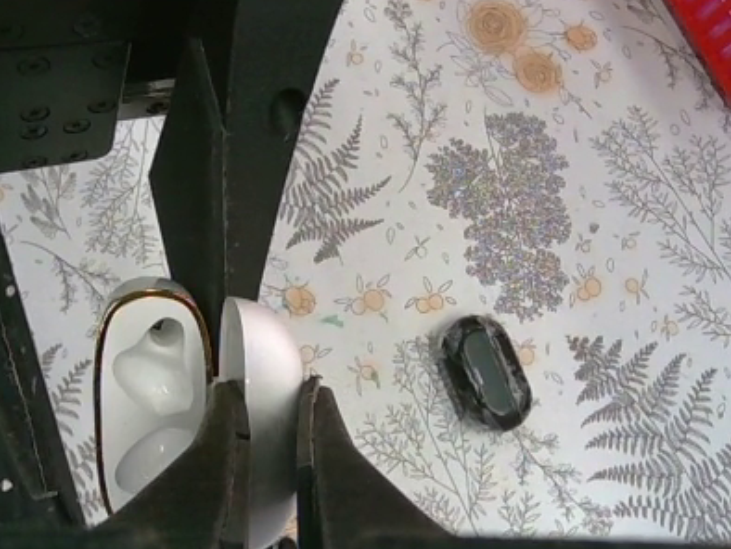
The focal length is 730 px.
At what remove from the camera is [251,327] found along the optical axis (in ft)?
0.454

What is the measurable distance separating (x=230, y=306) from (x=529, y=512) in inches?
12.80

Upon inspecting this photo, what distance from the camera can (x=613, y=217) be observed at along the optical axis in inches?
18.35

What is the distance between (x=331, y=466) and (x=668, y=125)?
451 mm

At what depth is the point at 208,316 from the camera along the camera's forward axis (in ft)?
0.506

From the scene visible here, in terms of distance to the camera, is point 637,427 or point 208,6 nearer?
point 208,6

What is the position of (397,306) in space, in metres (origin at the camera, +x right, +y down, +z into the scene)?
(0.018, 0.020, 0.436)

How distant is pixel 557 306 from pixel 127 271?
0.257 meters

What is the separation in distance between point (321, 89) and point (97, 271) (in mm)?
179

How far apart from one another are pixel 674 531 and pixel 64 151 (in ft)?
1.299

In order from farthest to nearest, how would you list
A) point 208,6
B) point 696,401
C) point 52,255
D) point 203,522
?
1. point 696,401
2. point 52,255
3. point 208,6
4. point 203,522

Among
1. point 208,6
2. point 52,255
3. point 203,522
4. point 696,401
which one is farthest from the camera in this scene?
point 696,401

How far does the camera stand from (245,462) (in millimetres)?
98

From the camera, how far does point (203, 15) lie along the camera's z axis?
0.436 feet

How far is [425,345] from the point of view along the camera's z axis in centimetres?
43.3

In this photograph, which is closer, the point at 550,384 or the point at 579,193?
the point at 550,384

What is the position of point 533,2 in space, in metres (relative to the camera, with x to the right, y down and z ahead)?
(0.108, -0.177, 0.495)

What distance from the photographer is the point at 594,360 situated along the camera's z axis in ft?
1.454

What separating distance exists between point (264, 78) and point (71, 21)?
37mm

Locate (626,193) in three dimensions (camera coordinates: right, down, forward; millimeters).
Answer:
(159, -49, 471)

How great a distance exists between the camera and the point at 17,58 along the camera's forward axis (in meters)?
0.134

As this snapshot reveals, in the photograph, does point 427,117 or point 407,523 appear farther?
point 427,117

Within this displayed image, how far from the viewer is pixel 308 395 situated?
133mm
